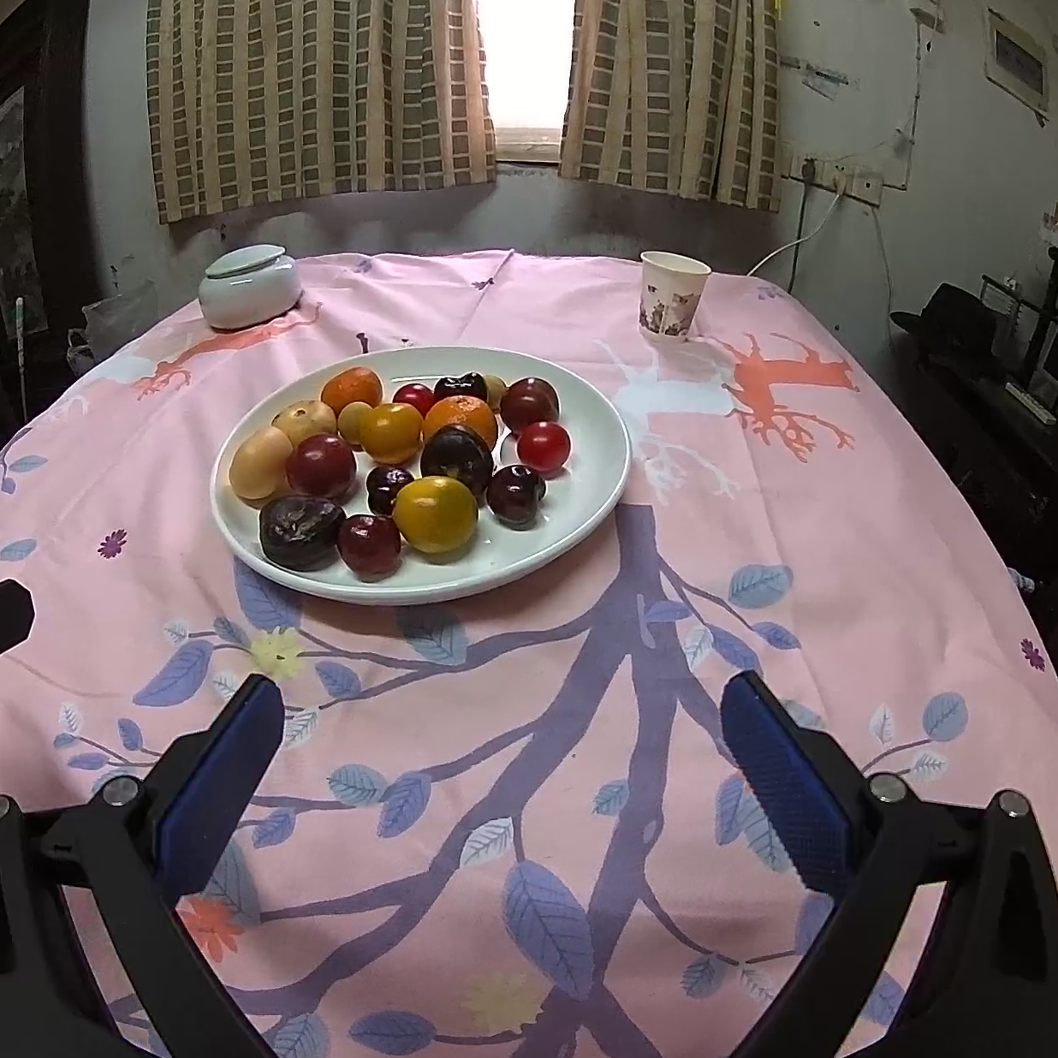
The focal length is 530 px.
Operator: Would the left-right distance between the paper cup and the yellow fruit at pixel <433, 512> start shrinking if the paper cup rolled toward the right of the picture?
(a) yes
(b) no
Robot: (b) no
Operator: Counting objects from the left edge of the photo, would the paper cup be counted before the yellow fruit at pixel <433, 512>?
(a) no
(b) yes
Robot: (a) no
